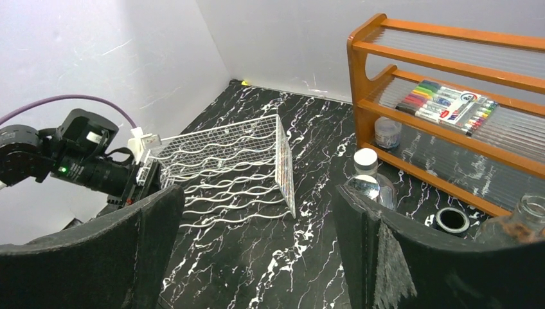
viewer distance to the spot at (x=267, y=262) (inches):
23
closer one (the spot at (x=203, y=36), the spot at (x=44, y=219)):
spot at (x=44, y=219)
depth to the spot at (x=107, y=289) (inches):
3
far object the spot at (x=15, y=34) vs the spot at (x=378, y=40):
spot at (x=15, y=34)
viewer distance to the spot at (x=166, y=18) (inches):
35
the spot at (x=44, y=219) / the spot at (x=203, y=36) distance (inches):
30
